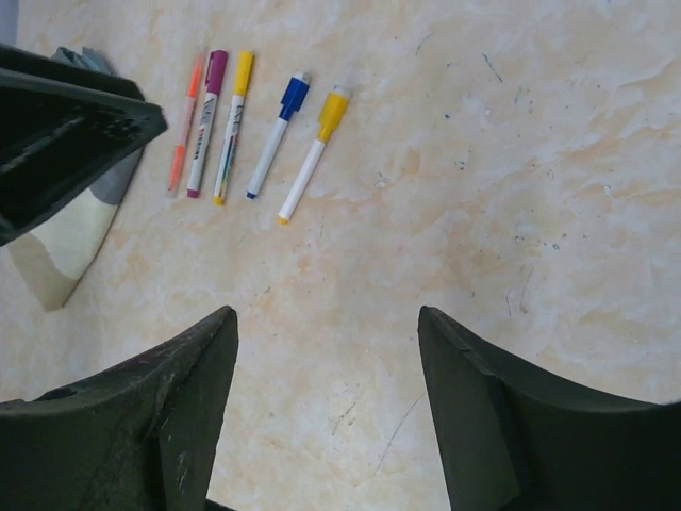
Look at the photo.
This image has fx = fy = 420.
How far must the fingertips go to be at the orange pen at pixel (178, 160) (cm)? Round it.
33 centimeters.
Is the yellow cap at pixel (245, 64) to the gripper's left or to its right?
Left.
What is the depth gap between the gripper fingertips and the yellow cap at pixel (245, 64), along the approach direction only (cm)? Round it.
29 centimeters.
